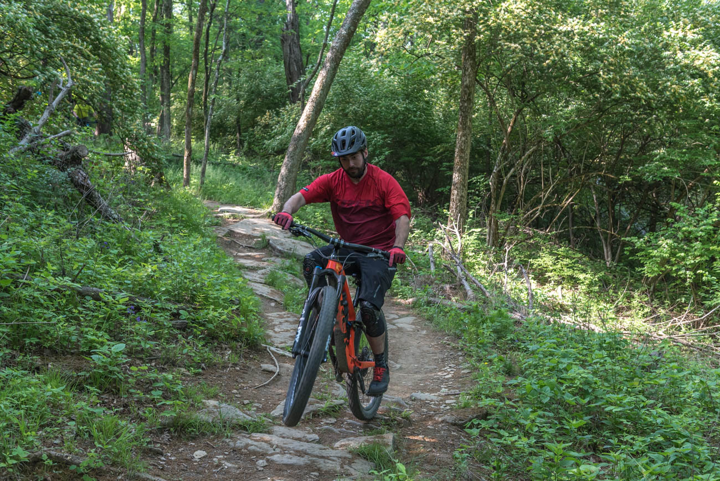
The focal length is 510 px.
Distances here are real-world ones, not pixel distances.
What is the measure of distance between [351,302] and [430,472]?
4.13ft

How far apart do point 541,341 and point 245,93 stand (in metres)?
20.6

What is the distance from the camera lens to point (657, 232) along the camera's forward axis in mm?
11992

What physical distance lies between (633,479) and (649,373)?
95.8 inches

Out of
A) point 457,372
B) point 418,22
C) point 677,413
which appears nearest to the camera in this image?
point 677,413

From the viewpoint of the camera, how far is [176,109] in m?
29.2

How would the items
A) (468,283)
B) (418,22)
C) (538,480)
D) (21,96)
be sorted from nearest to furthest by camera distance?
(538,480)
(21,96)
(468,283)
(418,22)

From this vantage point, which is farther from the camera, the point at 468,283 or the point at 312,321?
the point at 468,283

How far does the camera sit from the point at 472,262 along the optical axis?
1091 centimetres

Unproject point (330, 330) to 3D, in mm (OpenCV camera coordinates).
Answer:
(-191, 592, 3365)

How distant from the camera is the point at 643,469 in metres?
2.88

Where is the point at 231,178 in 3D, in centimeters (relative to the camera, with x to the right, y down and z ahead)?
(-433, -208, 1720)

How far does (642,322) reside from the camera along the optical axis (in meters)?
9.89

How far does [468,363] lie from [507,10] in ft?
27.5

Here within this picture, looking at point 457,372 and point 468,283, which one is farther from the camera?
point 468,283

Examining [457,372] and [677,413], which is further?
[457,372]

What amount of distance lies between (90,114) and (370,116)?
921cm

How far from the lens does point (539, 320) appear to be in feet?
22.6

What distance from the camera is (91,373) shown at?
3.50 meters

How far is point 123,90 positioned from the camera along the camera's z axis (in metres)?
10.1

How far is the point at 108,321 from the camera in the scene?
415cm

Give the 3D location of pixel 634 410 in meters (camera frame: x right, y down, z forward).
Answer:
(2.10, 1.30, 3.91)

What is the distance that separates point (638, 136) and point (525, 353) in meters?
10.4
